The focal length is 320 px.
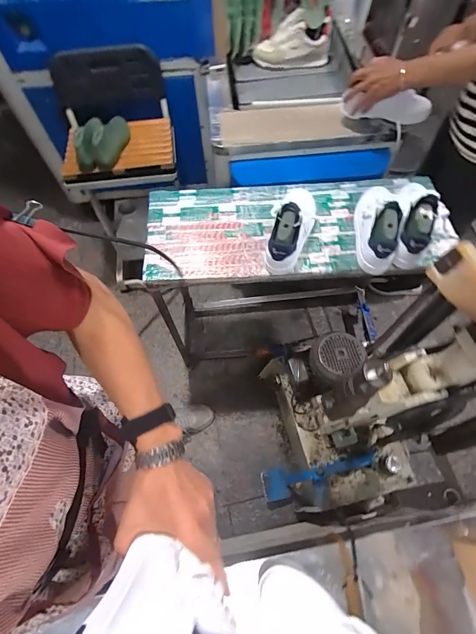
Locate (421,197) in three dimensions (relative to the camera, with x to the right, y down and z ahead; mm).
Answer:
(438, -285, 761)

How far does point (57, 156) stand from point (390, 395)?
142.1 centimetres

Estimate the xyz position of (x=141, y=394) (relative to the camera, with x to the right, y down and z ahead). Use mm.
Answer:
(-115, 92, 380)

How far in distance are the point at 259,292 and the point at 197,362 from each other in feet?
1.63

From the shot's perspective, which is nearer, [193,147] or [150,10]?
[150,10]

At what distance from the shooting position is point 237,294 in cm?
164.0

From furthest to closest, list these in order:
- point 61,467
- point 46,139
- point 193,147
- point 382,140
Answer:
point 193,147 > point 46,139 > point 382,140 > point 61,467

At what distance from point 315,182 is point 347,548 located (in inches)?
35.57

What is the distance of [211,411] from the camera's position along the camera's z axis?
51.61 inches

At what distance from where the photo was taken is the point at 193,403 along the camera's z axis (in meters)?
1.37

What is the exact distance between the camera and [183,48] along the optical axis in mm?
1142

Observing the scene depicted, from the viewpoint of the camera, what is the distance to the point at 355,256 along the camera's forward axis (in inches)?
32.92

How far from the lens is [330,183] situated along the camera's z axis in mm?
958

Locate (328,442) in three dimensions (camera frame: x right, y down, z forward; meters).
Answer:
(0.301, 0.415, 1.059)

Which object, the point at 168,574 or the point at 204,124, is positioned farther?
the point at 204,124

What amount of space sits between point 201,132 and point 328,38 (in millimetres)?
574

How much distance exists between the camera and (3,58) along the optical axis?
1062 millimetres

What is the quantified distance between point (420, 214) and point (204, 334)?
1009 millimetres

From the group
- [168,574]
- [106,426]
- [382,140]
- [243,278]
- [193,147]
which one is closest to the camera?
[168,574]

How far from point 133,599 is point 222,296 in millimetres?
1363

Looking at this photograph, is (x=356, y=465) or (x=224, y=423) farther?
(x=224, y=423)

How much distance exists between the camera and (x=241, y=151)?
948mm

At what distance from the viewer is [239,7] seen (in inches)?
39.35
